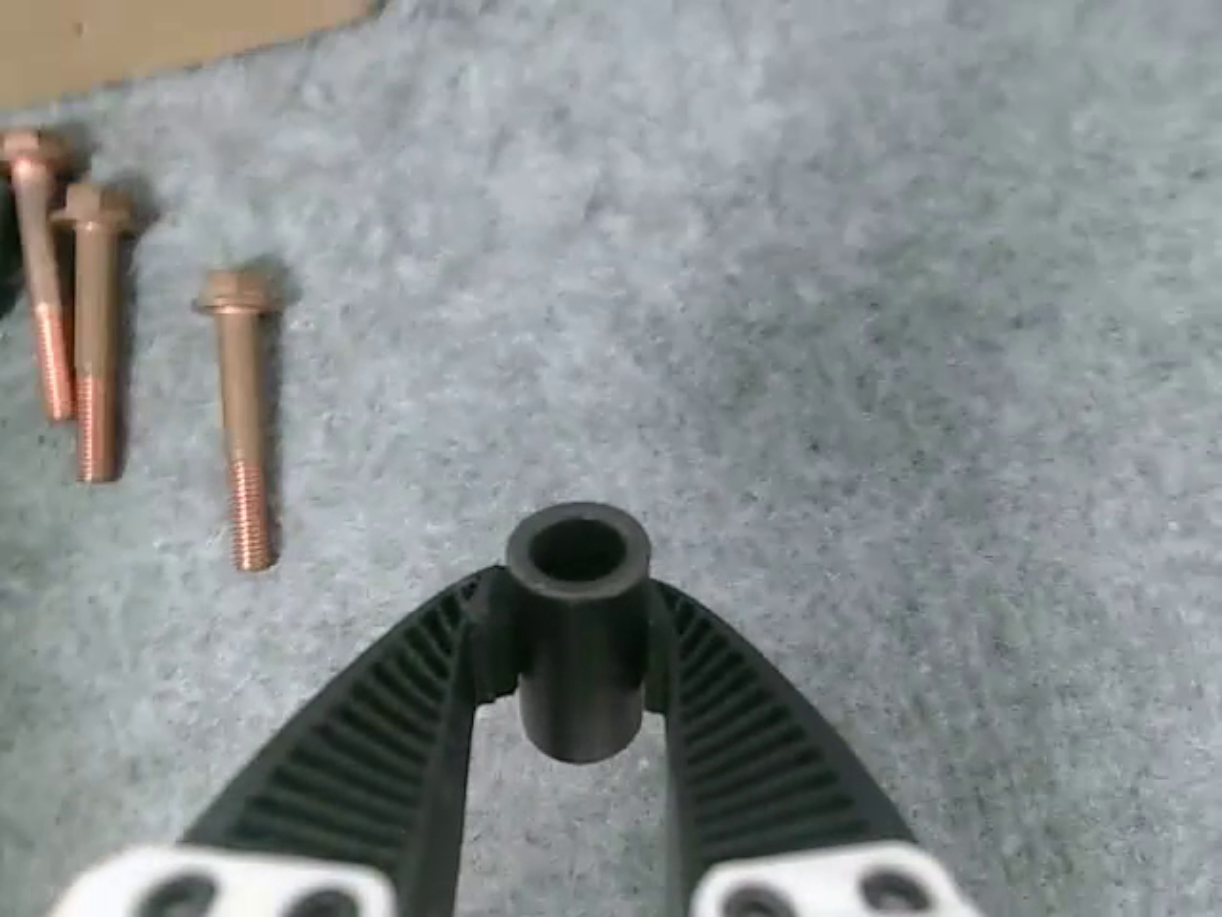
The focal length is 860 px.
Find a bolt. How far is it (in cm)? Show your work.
Location: (235, 297)
Edges: (238, 272), (238, 568)
Apparent span = 568 - 272 = 296 px
True span ≈ 7.3 cm
Depth = focal length · true span / apparent span = 860 · 7.3 / 296 = 21.2 cm
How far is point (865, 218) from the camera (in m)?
0.215
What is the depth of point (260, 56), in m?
0.231
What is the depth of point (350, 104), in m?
0.228
